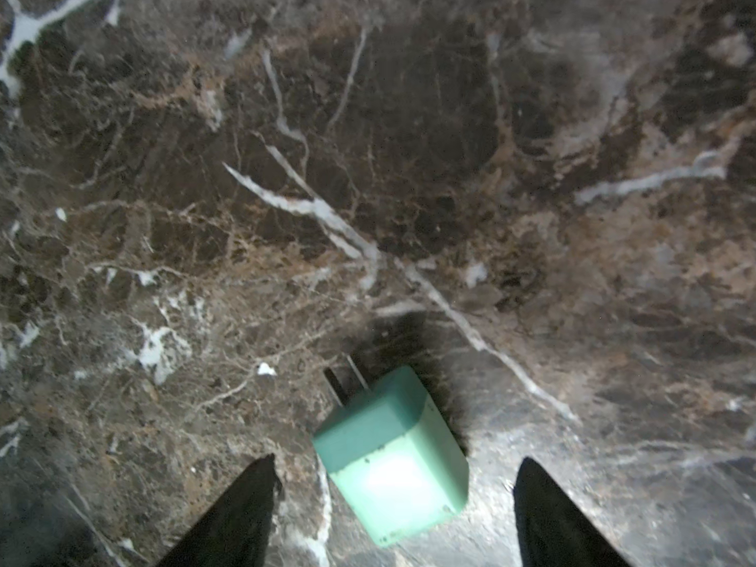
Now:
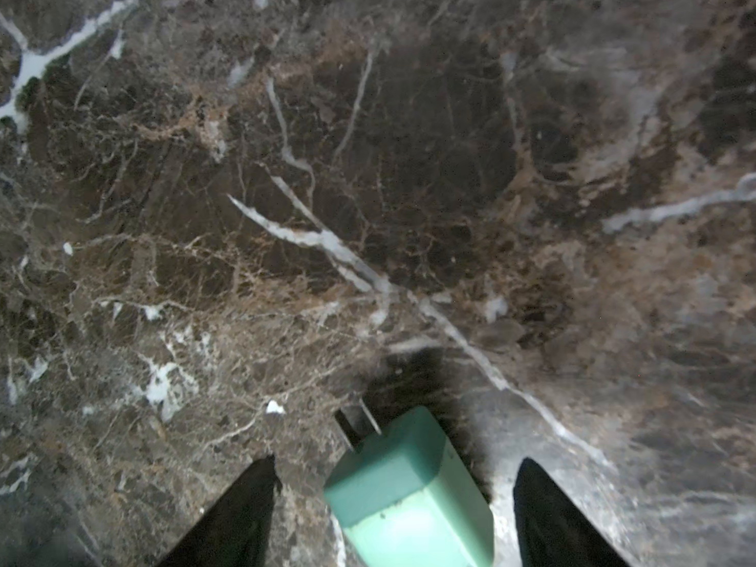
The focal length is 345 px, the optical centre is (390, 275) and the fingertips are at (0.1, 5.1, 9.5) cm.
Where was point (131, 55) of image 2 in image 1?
[128, 22]
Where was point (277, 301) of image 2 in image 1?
[270, 267]
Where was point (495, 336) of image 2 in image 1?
[475, 300]
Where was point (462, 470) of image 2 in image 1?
[441, 423]
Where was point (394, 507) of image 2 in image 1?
[378, 451]
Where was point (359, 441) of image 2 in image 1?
[346, 397]
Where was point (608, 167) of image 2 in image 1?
[581, 143]
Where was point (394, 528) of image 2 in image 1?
[378, 472]
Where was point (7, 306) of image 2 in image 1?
out of view
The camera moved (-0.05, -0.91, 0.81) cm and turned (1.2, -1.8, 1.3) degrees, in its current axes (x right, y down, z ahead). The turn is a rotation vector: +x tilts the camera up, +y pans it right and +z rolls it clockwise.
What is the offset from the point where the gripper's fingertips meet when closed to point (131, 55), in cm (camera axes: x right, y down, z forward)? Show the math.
In image 1: (128, 22)
Lens distortion: small
Corrected for the turn = (128, 22) rotated by (-1.2, 1.8, -1.3) degrees = (143, 44)
Parallax in x = 143 - 131 = 12 px
Pixels from centre = 143 - 390 = -247 px
Depth = (focal length × move right - pixels from centre × move ahead) / parallax = (345 × (-0.05) - (-247) × 0.81) / 12 = (-17.25 - (-200.07)) / 12 = 182.82 / 12 = 15.2 cm
Right of the camera ≈ -11.5 cm
Down from the camera ≈ -9.0 cm
Offset = (right, down, depth) - fingertips = (-11.5, -9.0, 15.2) - (0.1, 5.1, 9.5) = (-11.6, -14.1, 5.7) cm
If I closed now, would that point be between the fingertips? no
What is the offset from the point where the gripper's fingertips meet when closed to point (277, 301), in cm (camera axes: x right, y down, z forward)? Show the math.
In image 1: (270, 267)
Lens distortion: small, but non-square pixels can throw off triangulation
Estimated depth ≈ 14.4 cm
Right of the camera = (x - centre x) × depth / focal length = (277 - 390) × 14.4 / 345 = -4.7 cm
Down from the camera = (y - centre y) × depth / focal length = (301 - 275) × 14.4 / 345 = 1.1 cm
Offset = (right, down, depth) - fingertips = (-4.7, 1.1, 14.4) - (0.1, 5.1, 9.5) = (-4.8, -4.0, 4.9) cm
If I closed now, would that point be between the fingertips? no
